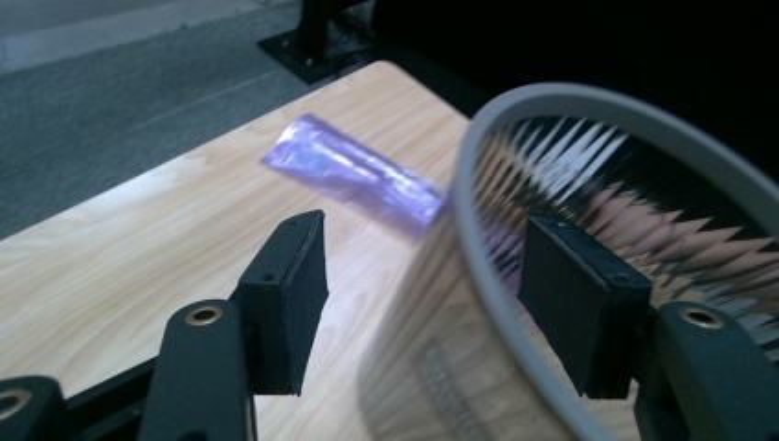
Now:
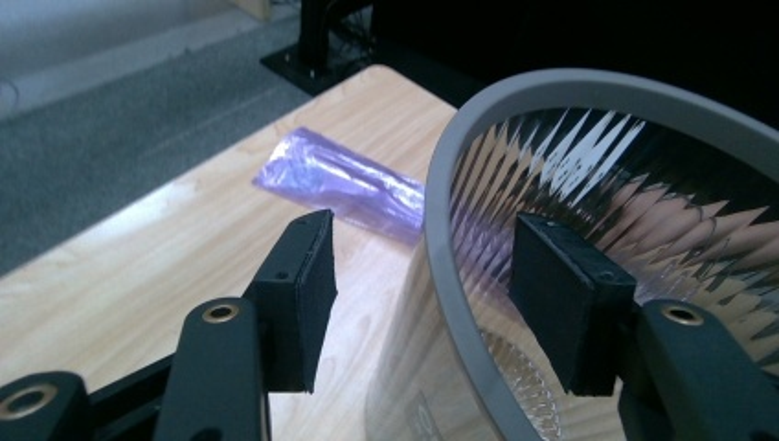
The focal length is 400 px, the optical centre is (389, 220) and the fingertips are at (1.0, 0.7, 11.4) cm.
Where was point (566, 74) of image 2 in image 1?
[567, 88]
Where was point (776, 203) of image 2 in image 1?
[721, 214]
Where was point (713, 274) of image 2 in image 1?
[665, 272]
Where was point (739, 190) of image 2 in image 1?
[694, 202]
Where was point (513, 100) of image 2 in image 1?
[521, 107]
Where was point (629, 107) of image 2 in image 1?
[615, 121]
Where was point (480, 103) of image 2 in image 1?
[494, 108]
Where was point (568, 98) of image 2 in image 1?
[565, 108]
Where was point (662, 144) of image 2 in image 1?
[639, 155]
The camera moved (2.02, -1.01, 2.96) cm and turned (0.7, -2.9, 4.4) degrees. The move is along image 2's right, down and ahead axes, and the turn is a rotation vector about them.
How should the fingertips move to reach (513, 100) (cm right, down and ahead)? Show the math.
Match in image 1: (521, 107)
Lens distortion: small
With the camera's turn undone = (521, 107) rotated by (-0.7, 2.9, -4.4) degrees = (534, 100)
Disparity in x = 534 − 513 = 21 px
Pixels from centre = 534 − 389 = 145 px
Depth = (focal length × move right − pixels from centre × move ahead) ÷ disparity = (400 × 2.02 − 145 × 2.96) ÷ 21 = (808 − 429.2) ÷ 21 = 378.8 ÷ 21 = 18.0 cm
Right of the camera = (x − centre x) × depth ÷ focal length = (513 − 389) × 18.0 ÷ 400 = 5.6 cm
Down from the camera = (y − centre y) × depth ÷ focal length = (100 − 220) × 18.0 ÷ 400 = -5.4 cm
Offset = (right, down, depth) − fingertips = (5.6, -5.4, 18.0) − (1.0, 0.7, 11.4) = (4.6, -6.1, 6.6) cm
Between the fingers? no
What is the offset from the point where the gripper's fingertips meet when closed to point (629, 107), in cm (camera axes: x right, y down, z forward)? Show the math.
Match in image 1: (615, 121)
Lens distortion: small
With the camera's turn undone = (615, 121) rotated by (-0.7, 2.9, -4.4) degrees = (633, 105)
Disparity in x = 633 − 629 = 4 px, too small to triangulate
Depth ≈ 19.8 cm
Right of the camera ≈ 12.0 cm
Down from the camera ≈ -5.7 cm
Offset = (right, down, depth) − fingertips = (12.0, -5.7, 19.8) − (1.0, 0.7, 11.4) = (11.0, -6.4, 8.4) cm
Between the fingers? no
